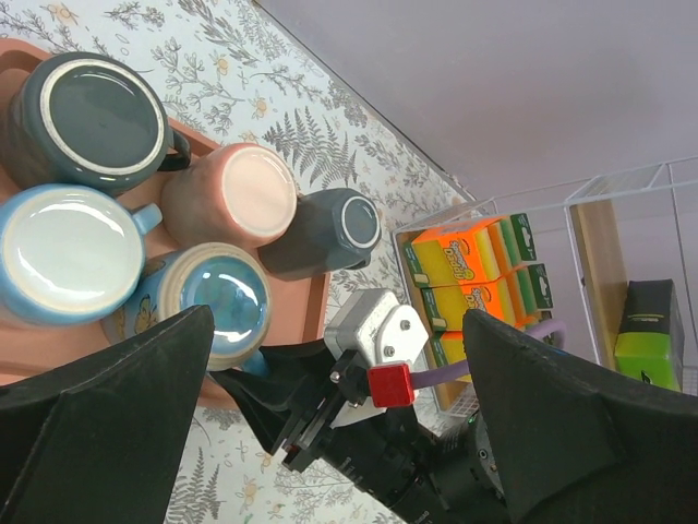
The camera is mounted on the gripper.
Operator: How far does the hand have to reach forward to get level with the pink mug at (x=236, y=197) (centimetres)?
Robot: around 16.3 centimetres
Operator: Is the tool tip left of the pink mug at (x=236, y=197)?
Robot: nope
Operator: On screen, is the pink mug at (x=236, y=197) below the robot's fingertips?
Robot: nope
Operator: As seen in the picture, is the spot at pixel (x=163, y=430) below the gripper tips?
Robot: yep
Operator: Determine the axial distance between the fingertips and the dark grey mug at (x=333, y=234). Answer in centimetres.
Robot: around 17.4 centimetres
